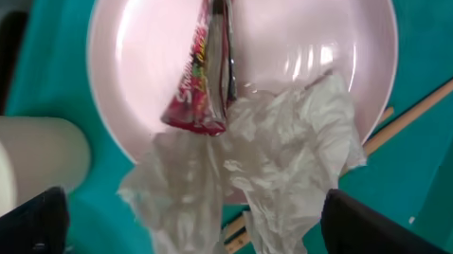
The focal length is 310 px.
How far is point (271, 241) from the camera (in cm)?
16.8
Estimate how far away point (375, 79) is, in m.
0.176
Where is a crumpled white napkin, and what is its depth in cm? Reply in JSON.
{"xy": [273, 159], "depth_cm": 17.4}
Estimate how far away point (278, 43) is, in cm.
19.9
